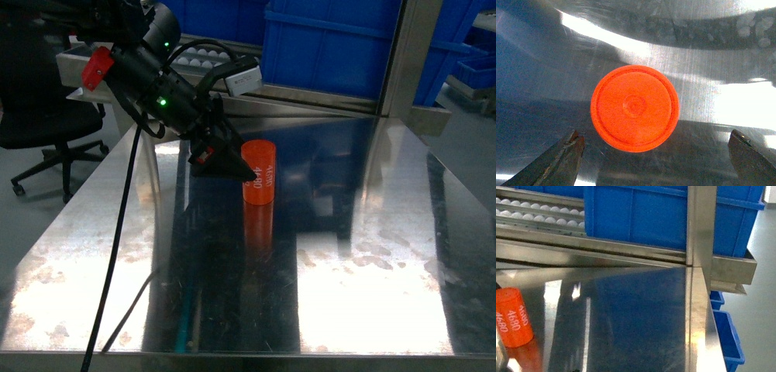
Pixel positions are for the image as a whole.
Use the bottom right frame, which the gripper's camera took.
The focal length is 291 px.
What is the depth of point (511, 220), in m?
0.912
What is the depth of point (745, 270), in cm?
80.1
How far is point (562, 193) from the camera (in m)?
1.179
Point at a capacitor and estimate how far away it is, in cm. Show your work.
Location: (509, 318)
Endpoints: (500, 289), (522, 344)
Size in pixels = sqrt((522 - 500)**2 + (344 - 289)**2) = 59 px
Real size ~ 9.2 cm
Distance from the camera = focal length * real size / size in pixels = 291 * 9.2 / 59 = 45.4 cm
